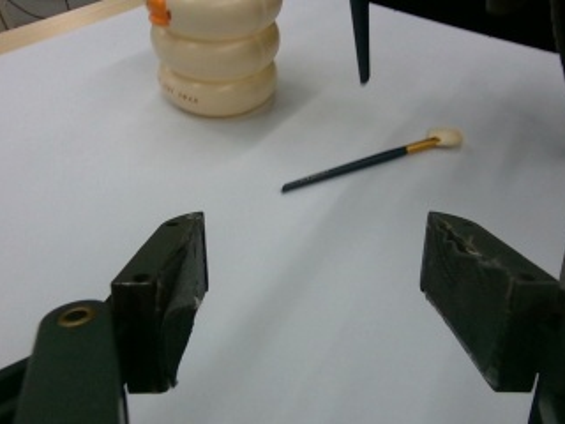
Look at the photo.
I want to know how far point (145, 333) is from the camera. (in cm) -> About 7.1 centimetres from the camera.
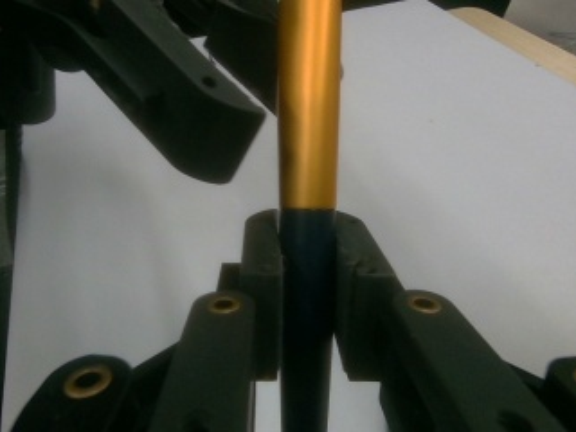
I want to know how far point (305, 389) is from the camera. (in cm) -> About 8.8 centimetres from the camera.
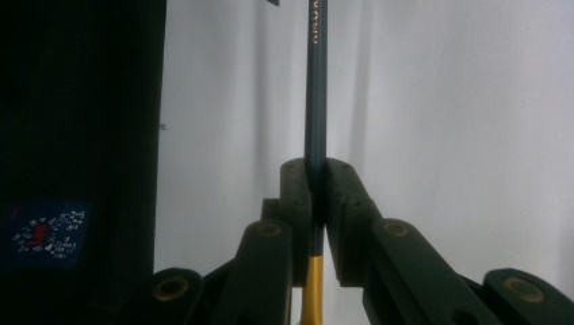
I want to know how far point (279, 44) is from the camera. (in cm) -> About 15.4 centimetres from the camera.
